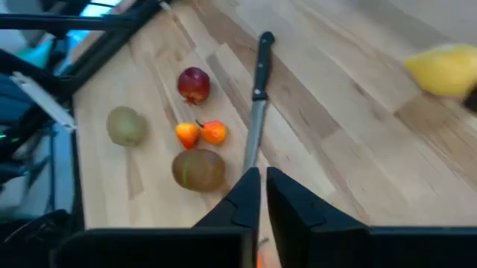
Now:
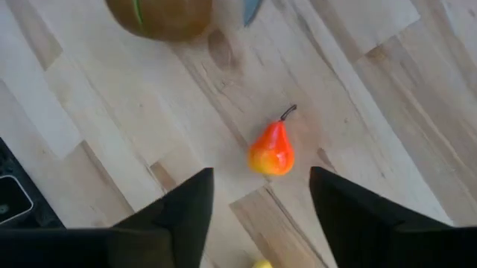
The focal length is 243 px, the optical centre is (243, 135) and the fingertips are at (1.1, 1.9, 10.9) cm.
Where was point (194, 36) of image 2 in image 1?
[213, 190]
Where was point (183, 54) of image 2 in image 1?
[207, 199]
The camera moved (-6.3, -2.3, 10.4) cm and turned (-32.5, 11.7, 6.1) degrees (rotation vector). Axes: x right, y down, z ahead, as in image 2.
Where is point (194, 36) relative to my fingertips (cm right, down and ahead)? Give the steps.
Same point in image 1: (213, 190)
Lens distortion: small
Corrected for the turn = (213, 190) rotated by (32.5, -11.7, -6.1) degrees = (156, 53)
Disparity in x = 156 − 194 = -38 px
Pixels from centre = 156 − 243 = -87 px
Depth = (focal length × move right − pixels from centre × move ahead) ÷ disparity = (243 × (-6.3) − (-87) × 10.4) ÷ (-38) = (-1530.9 − (-904.8)) ÷ (-38) = -626.1 ÷ (-38) = 16.5 cm
Right of the camera = (x − centre x) × depth ÷ focal length = (194 − 243) × 16.5 ÷ 243 = -3.3 cm
Down from the camera = (y − centre y) × depth ÷ focal length = (36 − 135) × 16.5 ÷ 243 = -6.7 cm
Offset = (right, down, depth) − fingertips = (-3.3, -6.7, 16.5) − (1.1, 1.9, 10.9) = (-4.4, -8.6, 5.6) cm
Between the fingers? no
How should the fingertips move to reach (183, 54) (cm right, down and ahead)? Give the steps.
Same point in image 1: (207, 199)
Lens distortion: small
Corrected for the turn = (207, 199) rotated by (32.5, -11.7, -6.1) degrees = (152, 63)
Disparity in x = 152 − 183 = -31 px
Pixels from centre = 152 − 243 = -91 px
Depth = (focal length × move right − pixels from centre × move ahead) ÷ disparity = (243 × (-6.3) − (-91) × 10.4) ÷ (-31) = (-1530.9 − (-946.4)) ÷ (-31) = -584.5 ÷ (-31) = 18.9 cm
Right of the camera = (x − centre x) × depth ÷ focal length = (183 − 243) × 18.9 ÷ 243 = -4.7 cm
Down from the camera = (y − centre y) × depth ÷ focal length = (54 − 135) × 18.9 ÷ 243 = -6.3 cm
Offset = (right, down, depth) − fingertips = (-4.7, -6.3, 18.9) − (1.1, 1.9, 10.9) = (-5.8, -8.2, 8.0) cm
Between the fingers? no
